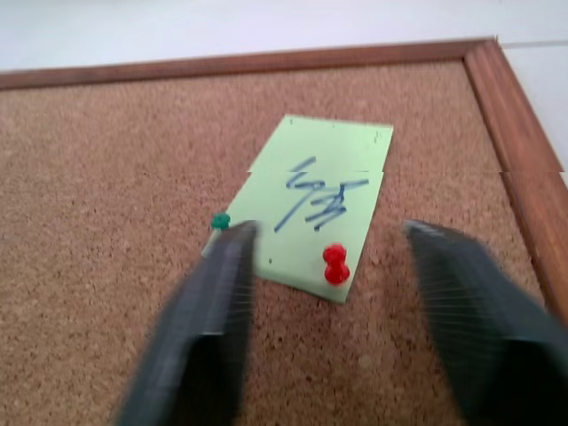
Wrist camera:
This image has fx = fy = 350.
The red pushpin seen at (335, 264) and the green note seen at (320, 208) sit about 30 mm from each other.
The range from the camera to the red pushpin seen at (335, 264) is 103 mm.
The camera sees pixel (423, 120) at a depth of 150 mm.
